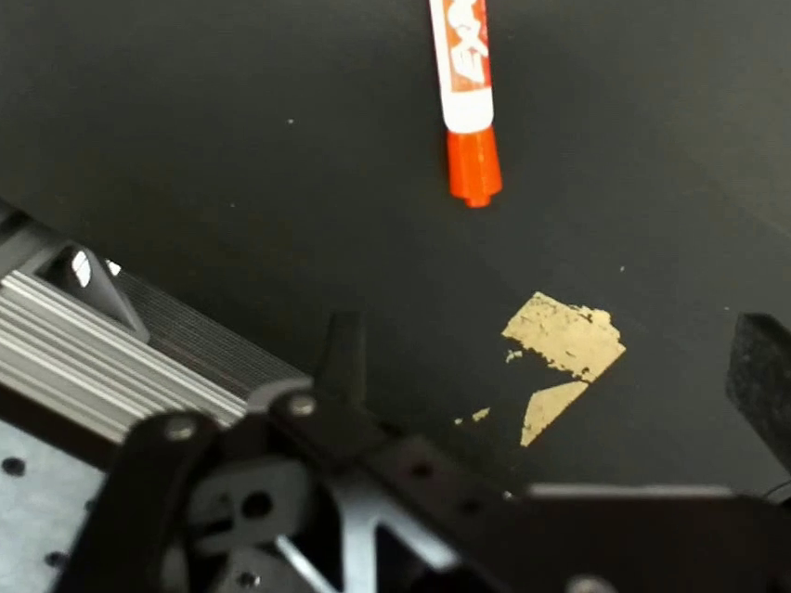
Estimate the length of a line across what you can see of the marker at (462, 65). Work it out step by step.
Real span ≈ 1.7 cm
Edges: (437, 67), (489, 63)
Span in the image = √((489 - 437)² + (67 - 63)²) = 52 px
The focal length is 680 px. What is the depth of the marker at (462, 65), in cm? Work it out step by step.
Distance from the camera = focal length × real span / span in the image = 680 × 1.7 / 52 = 22.2 cm
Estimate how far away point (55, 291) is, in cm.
22.2
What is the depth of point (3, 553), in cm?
20.0
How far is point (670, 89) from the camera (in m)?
0.250
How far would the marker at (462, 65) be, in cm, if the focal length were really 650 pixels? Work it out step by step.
Distance from the camera = focal length × real span / span in the image = 650 × 1.7 / 52 = 21.2 cm
